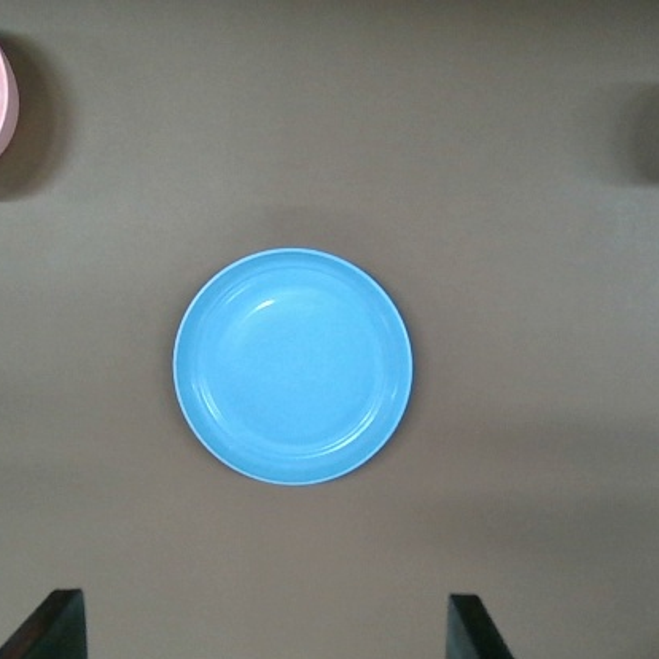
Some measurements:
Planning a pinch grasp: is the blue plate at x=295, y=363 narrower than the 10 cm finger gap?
no
